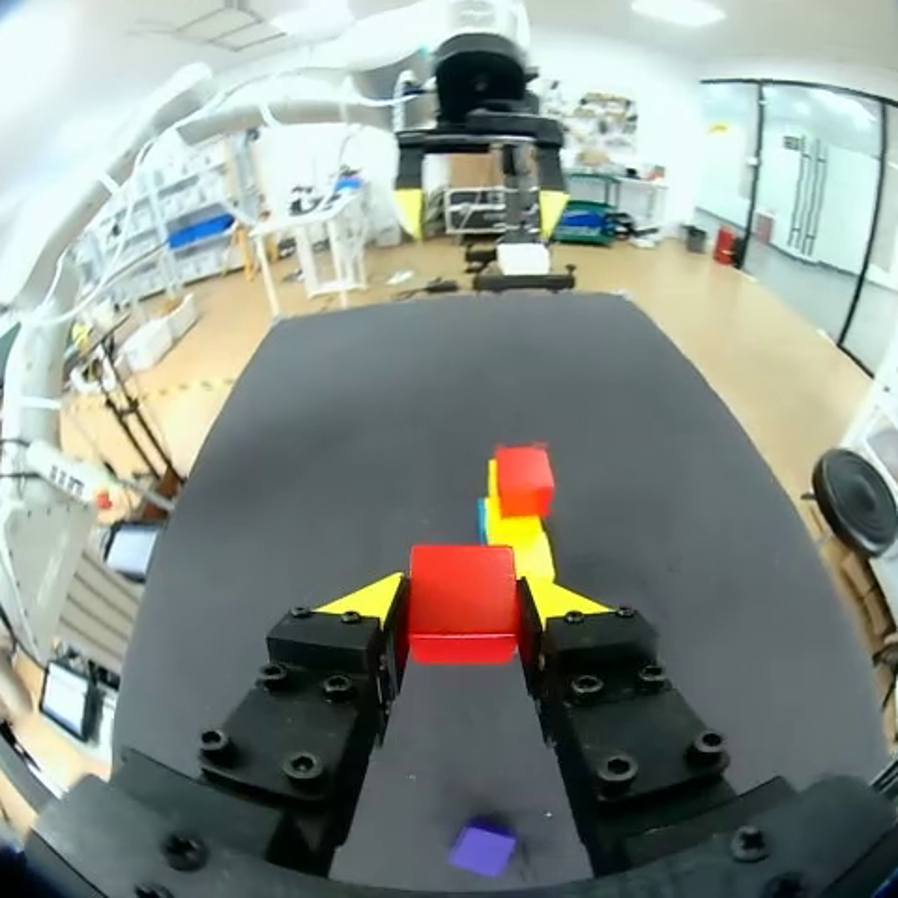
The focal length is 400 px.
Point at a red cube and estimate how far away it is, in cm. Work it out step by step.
Position in the image: (522, 466)
Endpoints: (524, 448), (524, 515)
Span in the image = 515 - 448 = 67 px
Actual span ≈ 4.0 cm
Distance from the camera = focal length · actual span / span in the image = 400 · 4.0 / 67 = 23.9 cm
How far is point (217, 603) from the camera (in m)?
0.27
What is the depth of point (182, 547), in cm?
30.5
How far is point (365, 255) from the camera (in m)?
3.45
